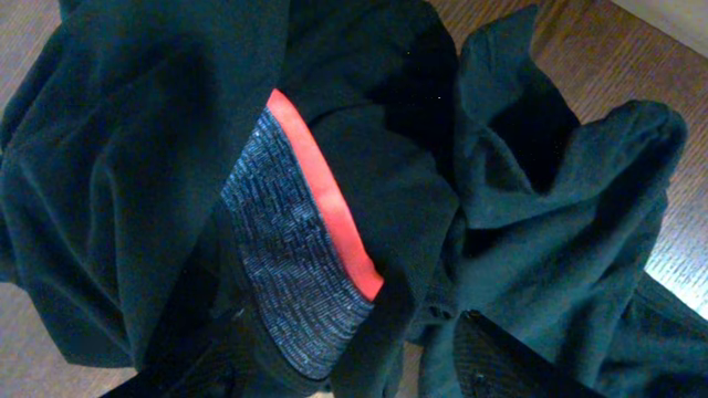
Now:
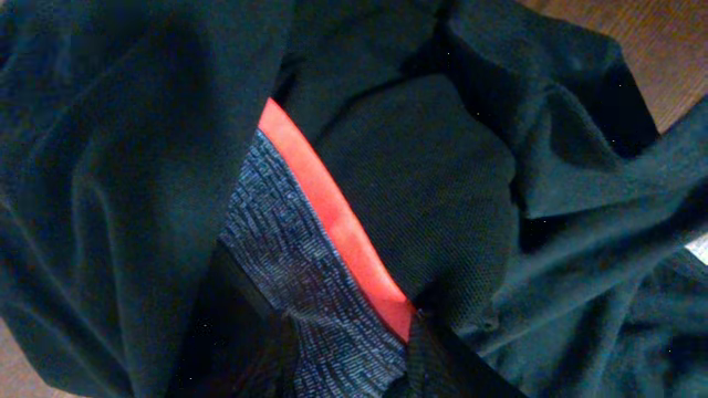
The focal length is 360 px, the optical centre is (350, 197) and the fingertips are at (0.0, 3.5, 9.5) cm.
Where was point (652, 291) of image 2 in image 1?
[633, 329]
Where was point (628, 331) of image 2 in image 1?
[611, 367]
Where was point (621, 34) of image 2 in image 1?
[602, 90]
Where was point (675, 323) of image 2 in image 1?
[656, 362]
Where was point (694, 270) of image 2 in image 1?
[675, 311]
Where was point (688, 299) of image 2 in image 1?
[668, 340]
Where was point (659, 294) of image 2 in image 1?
[641, 334]
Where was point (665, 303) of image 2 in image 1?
[646, 343]
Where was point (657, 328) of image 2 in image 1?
[639, 367]
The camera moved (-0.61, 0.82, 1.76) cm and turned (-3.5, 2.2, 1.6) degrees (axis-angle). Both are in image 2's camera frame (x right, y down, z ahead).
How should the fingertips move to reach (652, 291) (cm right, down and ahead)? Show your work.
Same point in image 1: (633, 329)
Lens distortion: small
Corrected for the turn = (633, 329) rotated by (3.5, -2.2, -1.6) degrees = (609, 294)
Parallax in x = 609 - 652 = -43 px
Pixels from centre = 609 - 350 = 259 px
Depth = (focal length * move right - pixels from centre * move ahead) / parallax = (360 * (-0.61) - 259 * 1.76) / (-43) = (-219.6 - 455.84) / (-43) = -675.44 / (-43) = 15.7 cm
Right of the camera = (x - centre x) * depth / focal length = (652 - 350) * 15.7 / 360 = 13.2 cm
Down from the camera = (y - centre y) * depth / focal length = (291 - 197) * 15.7 / 360 = 4.1 cm
From the fingertips = (right, down, depth) - fingertips = (13.2, 4.1, 15.7) - (0.0, 3.5, 9.5) = (13.2, 0.6, 6.2) cm
Would closing now pinch that exact spot? no
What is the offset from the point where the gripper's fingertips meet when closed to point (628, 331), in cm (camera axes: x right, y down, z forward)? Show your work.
Same point in image 1: (611, 367)
Lens distortion: small
Corrected for the turn = (611, 367) rotated by (3.5, -2.2, -1.6) degrees = (588, 330)
Parallax in x = 588 - 628 = -40 px
Pixels from centre = 588 - 350 = 238 px
Depth = (focal length * move right - pixels from centre * move ahead) / parallax = (360 * (-0.61) - 238 * 1.76) / (-40) = (-219.6 - 418.88) / (-40) = -638.48 / (-40) = 16.0 cm
Right of the camera: about 12.5 cm
Down from the camera: about 6.0 cm
From the fingertips = (right, down, depth) - fingertips = (12.5, 6.0, 16.0) - (0.0, 3.5, 9.5) = (12.5, 2.5, 6.5) cm
Would closing now pinch that exact spot? no
